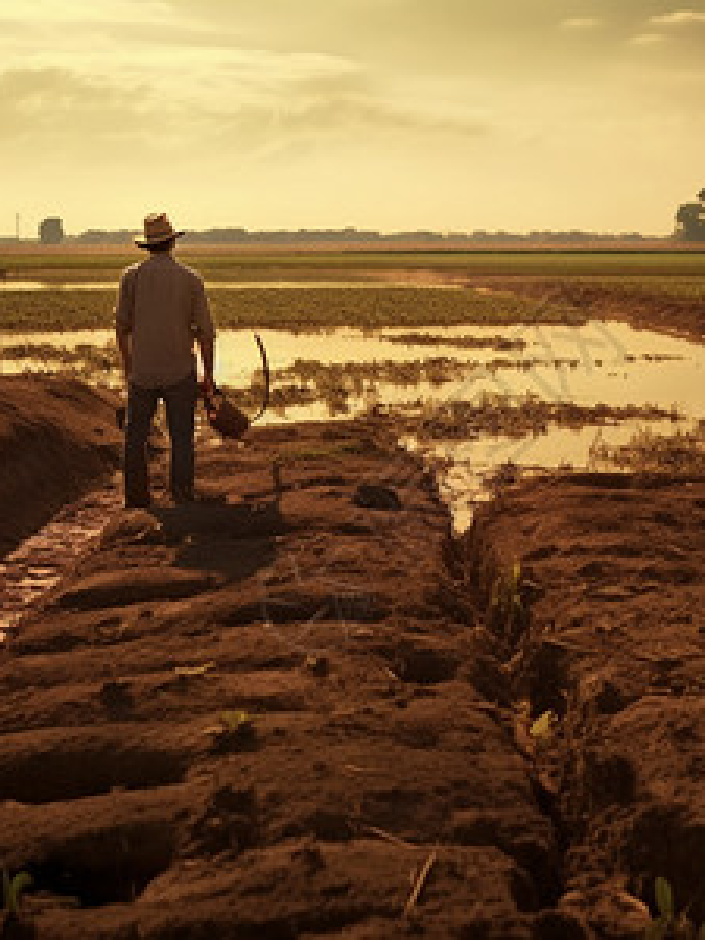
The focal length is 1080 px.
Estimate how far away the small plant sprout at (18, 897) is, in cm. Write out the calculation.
Edges: (17, 871), (18, 918)
Physical size ≈ 12.9 cm
Size in pixels = √((18 − 17)² + (918 − 871)²) = 47 px
Distance = focal length × physical size / size in pixels = 1080 × 12.9 / 47 = 296.4 cm
